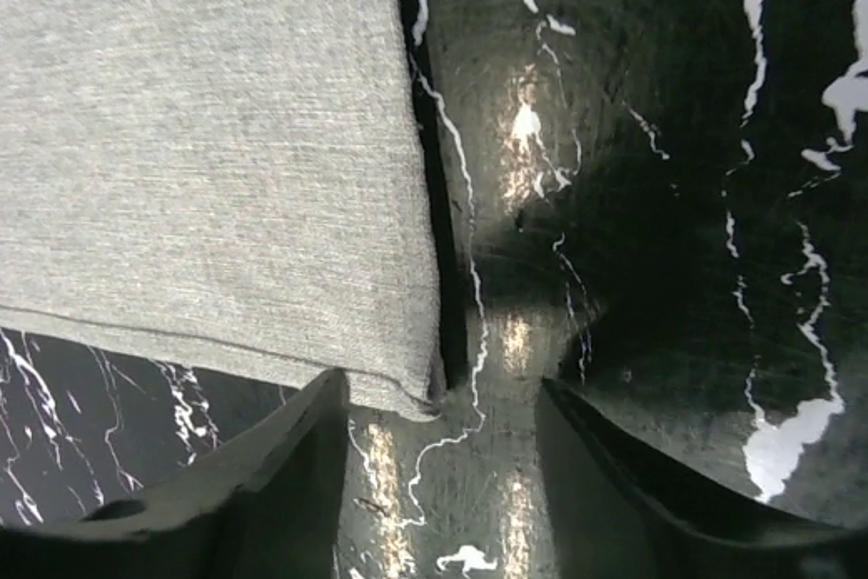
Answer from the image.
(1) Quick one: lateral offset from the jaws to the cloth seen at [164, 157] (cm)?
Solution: 7.6 cm left.
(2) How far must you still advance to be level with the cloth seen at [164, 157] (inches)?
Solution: The cloth seen at [164, 157] is 2.6 in ahead.
